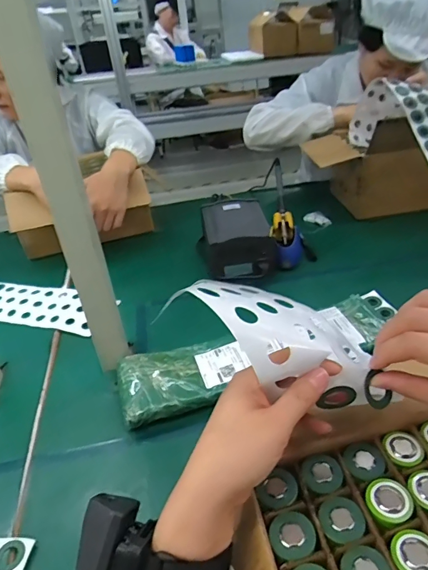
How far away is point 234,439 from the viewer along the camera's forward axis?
0.908 feet

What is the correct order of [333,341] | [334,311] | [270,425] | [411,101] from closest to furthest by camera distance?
[270,425], [333,341], [334,311], [411,101]

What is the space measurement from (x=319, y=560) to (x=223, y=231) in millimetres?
618

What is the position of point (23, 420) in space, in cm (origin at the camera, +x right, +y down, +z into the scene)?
(-26.8, 19.0, 60.6)

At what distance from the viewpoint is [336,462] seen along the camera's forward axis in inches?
13.28

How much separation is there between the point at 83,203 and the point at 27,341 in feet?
1.17

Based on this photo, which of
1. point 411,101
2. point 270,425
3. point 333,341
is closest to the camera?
point 270,425

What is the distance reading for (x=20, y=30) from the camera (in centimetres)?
40.7

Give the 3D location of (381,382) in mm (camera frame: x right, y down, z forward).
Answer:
(126, 74, 312)

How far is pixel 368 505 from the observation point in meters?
0.30

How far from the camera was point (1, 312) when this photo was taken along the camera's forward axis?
829 millimetres

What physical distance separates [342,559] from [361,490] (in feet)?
0.16

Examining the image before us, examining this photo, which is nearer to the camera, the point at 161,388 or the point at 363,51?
the point at 161,388

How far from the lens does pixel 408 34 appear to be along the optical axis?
887 mm

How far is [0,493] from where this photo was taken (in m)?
0.52

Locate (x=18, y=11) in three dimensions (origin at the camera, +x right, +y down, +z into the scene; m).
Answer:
(-0.181, -0.253, 0.399)

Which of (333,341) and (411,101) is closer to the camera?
(333,341)

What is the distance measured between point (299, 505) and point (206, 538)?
0.264 ft

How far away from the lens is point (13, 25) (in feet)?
1.33

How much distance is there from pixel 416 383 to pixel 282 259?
0.56 metres

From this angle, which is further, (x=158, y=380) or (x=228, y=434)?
(x=158, y=380)

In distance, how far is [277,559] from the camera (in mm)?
288

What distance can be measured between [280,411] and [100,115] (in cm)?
111.5
